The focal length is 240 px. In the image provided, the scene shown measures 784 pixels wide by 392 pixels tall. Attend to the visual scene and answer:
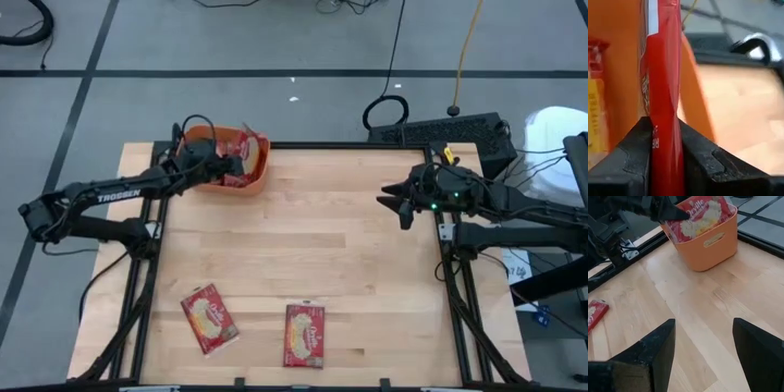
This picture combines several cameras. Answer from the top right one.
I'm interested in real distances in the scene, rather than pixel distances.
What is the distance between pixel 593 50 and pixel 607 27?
2.3 cm

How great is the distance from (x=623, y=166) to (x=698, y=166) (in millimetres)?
21

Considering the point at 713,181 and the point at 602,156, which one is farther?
the point at 602,156

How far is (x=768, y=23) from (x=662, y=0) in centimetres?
394.5

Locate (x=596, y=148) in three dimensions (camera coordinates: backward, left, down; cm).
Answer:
(-16.8, 6.6, 3.8)

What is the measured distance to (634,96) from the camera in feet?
0.670

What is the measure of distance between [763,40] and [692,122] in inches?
18.88

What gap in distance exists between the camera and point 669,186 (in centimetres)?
7.6

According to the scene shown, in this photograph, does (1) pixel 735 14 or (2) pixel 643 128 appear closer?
(2) pixel 643 128

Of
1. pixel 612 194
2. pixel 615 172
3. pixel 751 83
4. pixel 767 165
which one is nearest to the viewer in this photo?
pixel 612 194

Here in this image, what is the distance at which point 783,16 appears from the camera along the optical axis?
173.01 inches

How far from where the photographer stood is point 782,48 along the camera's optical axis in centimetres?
363.8

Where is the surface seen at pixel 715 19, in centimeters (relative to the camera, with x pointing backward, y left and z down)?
(-260.5, -30.2, -83.9)

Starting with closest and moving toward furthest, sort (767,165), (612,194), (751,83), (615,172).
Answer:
(612,194) → (615,172) → (767,165) → (751,83)

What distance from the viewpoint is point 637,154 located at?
0.226 ft

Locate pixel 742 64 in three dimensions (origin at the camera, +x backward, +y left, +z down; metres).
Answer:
(-0.536, -0.117, -0.073)

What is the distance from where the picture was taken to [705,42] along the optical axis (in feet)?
3.431

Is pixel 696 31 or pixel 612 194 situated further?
pixel 696 31

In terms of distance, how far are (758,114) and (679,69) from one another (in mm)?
440

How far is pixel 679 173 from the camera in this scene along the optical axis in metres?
0.078

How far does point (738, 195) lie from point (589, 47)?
182mm

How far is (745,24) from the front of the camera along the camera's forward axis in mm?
3086

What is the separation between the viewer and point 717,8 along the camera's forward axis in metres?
2.757
